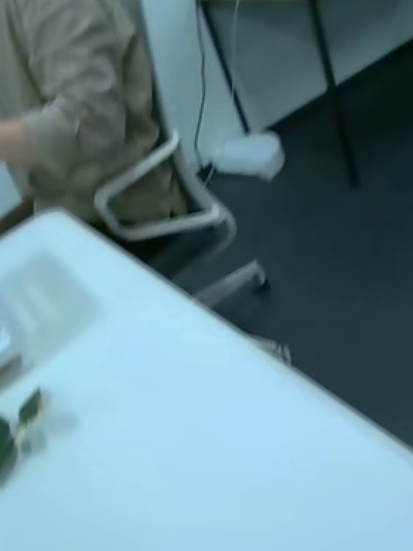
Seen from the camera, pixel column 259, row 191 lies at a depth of 237 cm.
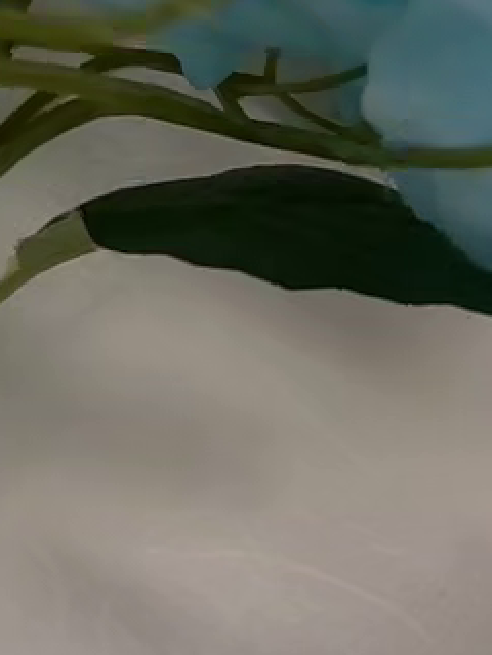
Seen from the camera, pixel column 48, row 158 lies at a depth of 13 cm.
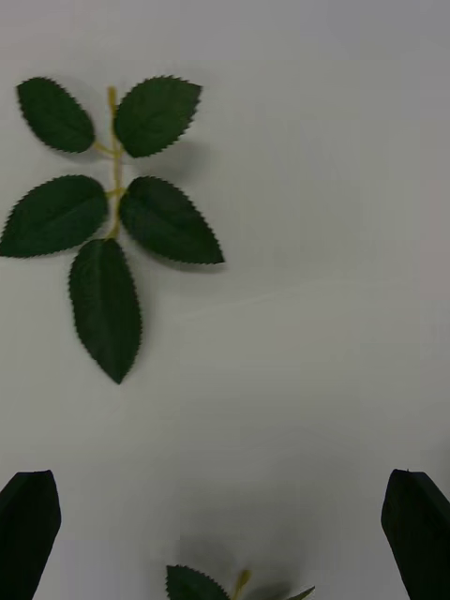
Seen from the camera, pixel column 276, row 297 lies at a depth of 21 cm.
